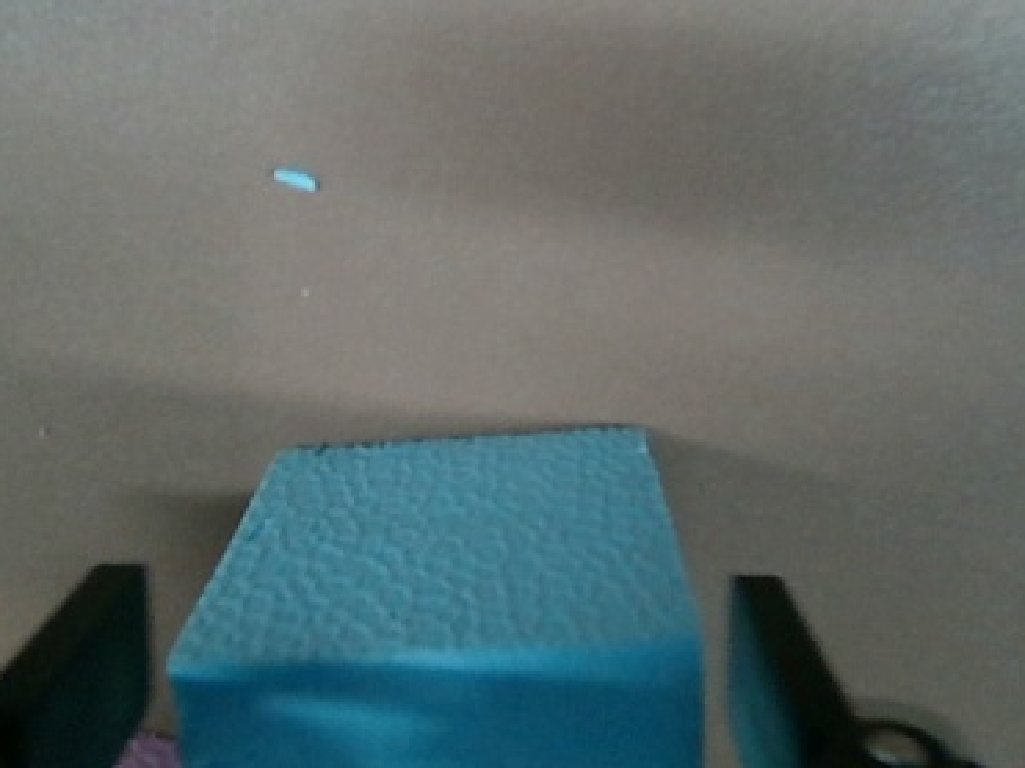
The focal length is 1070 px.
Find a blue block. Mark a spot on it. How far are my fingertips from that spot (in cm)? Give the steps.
Where the fingertips would meet: at (438, 635), depth ≈ 16.4 cm
Blue block: at (432, 667), depth ≈ 11.8 cm
Ahead = object depth − fingertip depth = 11.8 − 16.4 = -4.6 cm
Right of the fingertips ≈ 0.2 cm
Down from the fingertips ≈ -1.4 cm
Straight-line distance = √(ahead² + right² + down²) = √((-4.6)² + 0.2² + (-1.4)²) = 4.8 cm
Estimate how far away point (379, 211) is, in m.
0.166
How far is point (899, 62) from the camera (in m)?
0.160
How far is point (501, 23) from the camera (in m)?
0.160
